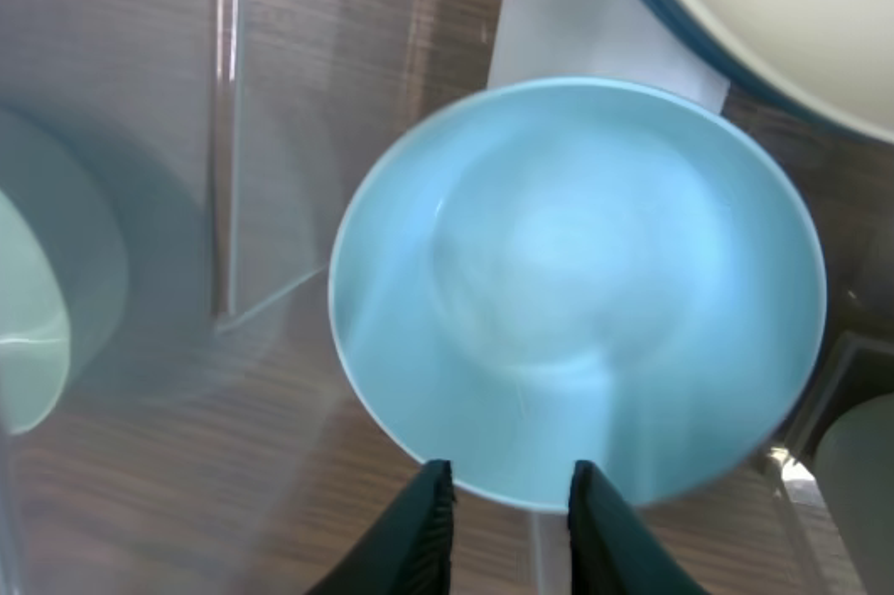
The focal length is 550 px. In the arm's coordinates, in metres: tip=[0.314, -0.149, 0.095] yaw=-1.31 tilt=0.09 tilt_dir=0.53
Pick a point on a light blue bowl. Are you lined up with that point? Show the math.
Light blue bowl: at (579, 272)
Going straight down, the gripper lands at: (521, 288)
Offset right in the picture ≈ 0.019 m
Offset up in the picture ≈ 0.005 m
Picture right, in the arm's axes = (cos(yaw), sin(yaw)) = (cos(-1.31), sin(-1.31)) = (0.258, -0.966)
Picture up, in the arm's axes = (-sin(yaw), cos(yaw)) = (0.966, 0.258)
Move = offset right × picture right + offset up × picture up = 0.019 × (0.258, -0.966) + 0.005 × (0.966, 0.258) = (0.010, -0.017) m
Goal = tip + move = (0.314, -0.149) + (0.010, -0.017) = (0.324, -0.166) m
Distance to move = √(0.010² + (-0.017)²) = 0.01972 m
Lined up (within 0.02 m)? 0.01972 < 0.02, so yes
